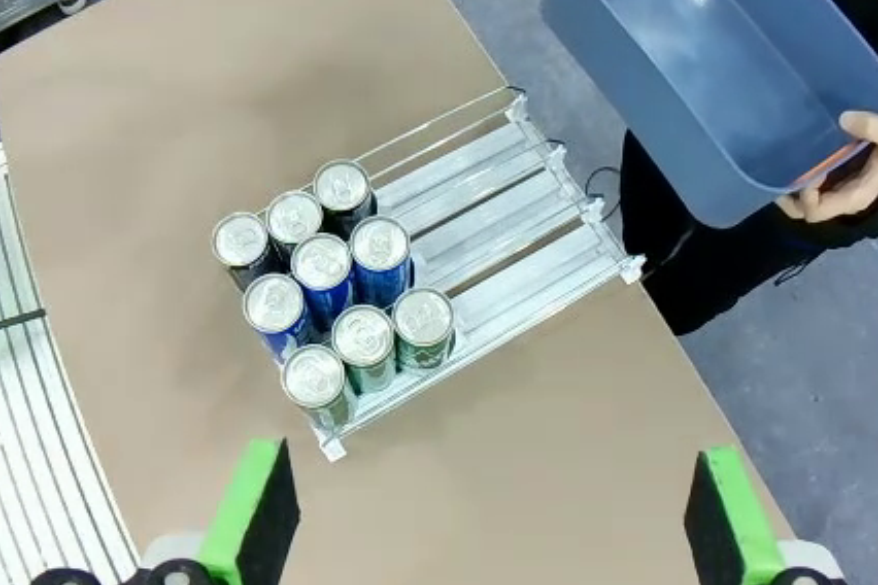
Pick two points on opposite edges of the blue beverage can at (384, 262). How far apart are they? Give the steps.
Real span ≈ 4.9 cm
Endpoints: (353, 262), (411, 262)
Span in the image = 411 - 353 = 58 px
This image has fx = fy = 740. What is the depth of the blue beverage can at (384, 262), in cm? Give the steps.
Distance = focal length × real span / span in the image = 740 × 4.9 / 58 = 62.5 cm
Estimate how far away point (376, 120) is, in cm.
83.5
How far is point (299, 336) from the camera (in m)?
0.636
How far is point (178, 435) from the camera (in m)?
0.692
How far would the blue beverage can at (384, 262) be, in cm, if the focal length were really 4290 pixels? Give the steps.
Distance = focal length × real span / span in the image = 4290 × 4.9 / 58 = 362.4 cm
